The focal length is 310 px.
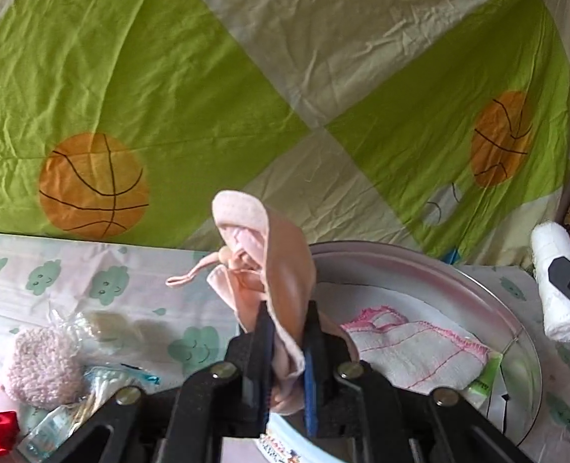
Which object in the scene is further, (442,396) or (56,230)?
(56,230)

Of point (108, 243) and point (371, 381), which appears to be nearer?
point (371, 381)

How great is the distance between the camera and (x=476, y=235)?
44.3cm

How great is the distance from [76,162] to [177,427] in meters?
0.32

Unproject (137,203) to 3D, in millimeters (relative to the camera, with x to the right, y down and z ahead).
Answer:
(-171, -33, 327)

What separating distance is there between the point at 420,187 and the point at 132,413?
0.41 metres

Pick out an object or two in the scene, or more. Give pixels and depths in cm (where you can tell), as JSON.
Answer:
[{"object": "green tissue packet", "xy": [485, 380], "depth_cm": 20.3}, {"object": "roll", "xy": [564, 317]}, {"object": "pale pink cloth pouch", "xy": [272, 262], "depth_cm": 10.3}, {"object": "round metal tin", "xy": [473, 287], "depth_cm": 29.4}, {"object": "fluffy pink puff", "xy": [42, 365], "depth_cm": 15.6}]

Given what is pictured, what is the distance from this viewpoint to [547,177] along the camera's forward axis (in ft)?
1.25

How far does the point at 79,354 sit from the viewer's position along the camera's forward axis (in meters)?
0.18

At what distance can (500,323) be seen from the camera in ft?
0.84

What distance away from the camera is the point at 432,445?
57 millimetres

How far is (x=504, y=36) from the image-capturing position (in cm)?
28.4

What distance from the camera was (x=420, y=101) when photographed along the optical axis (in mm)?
331

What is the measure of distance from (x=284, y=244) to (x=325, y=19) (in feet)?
0.85

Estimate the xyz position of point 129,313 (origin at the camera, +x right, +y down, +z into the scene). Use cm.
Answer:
(-15.5, 8.1, 27.0)

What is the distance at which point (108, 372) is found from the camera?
17.5 cm

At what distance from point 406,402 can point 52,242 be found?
1.413 ft

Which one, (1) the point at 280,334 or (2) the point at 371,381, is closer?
(2) the point at 371,381
